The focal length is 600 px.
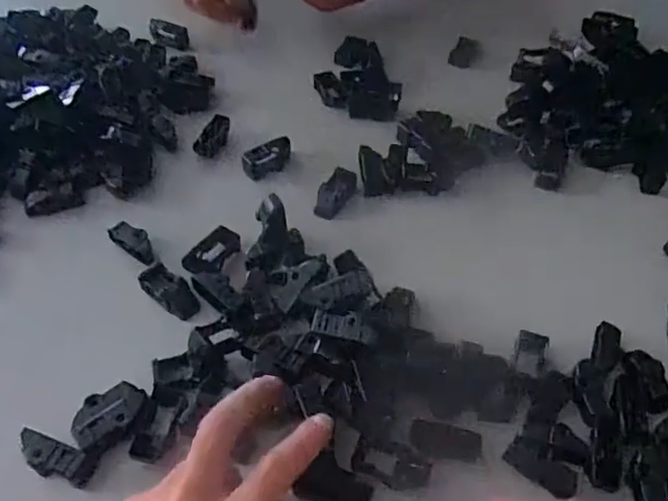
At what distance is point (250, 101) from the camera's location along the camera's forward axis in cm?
61.9

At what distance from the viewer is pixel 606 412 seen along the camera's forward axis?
0.41 m

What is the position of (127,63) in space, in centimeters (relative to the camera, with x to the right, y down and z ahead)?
(-21.1, -19.2, 62.6)

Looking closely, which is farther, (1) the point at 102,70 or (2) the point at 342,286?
(1) the point at 102,70

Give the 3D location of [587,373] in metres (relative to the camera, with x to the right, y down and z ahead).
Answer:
(0.182, 0.088, 0.427)

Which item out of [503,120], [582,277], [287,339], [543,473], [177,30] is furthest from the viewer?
[177,30]

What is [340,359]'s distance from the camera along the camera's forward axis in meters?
0.41

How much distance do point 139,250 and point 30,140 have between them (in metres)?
0.16

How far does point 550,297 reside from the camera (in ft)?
1.76

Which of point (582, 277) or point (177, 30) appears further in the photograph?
point (177, 30)

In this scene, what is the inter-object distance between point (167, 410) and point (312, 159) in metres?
0.27

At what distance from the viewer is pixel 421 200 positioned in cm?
55.5

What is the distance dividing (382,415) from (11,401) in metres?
0.38

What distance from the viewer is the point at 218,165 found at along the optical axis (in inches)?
22.05

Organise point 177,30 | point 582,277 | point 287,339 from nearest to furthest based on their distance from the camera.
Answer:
point 287,339, point 582,277, point 177,30

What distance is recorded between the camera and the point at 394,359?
16.35 inches

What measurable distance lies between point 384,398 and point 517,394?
96 mm

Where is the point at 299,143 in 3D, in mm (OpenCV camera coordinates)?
(-33, -102, 580)

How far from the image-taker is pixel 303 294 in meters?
0.44

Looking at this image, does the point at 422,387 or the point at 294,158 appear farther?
the point at 294,158

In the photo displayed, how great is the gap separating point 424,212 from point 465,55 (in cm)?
23.4

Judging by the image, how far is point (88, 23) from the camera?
662mm

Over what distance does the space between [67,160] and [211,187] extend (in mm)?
124
